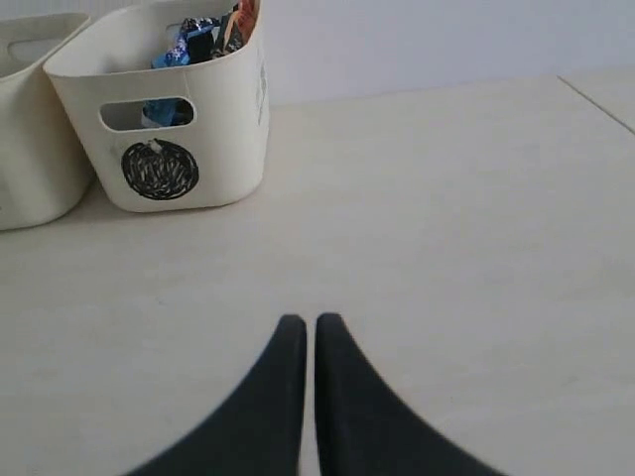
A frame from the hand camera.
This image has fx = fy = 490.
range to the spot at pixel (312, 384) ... 10.5 centimeters
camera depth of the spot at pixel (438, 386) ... 29.1 centimeters
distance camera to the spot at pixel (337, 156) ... 53.5 centimeters
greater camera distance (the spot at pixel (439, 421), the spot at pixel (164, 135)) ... the spot at pixel (164, 135)
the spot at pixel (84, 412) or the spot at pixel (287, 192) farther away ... the spot at pixel (287, 192)
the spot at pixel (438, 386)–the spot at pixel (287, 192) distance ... 25.1 centimeters
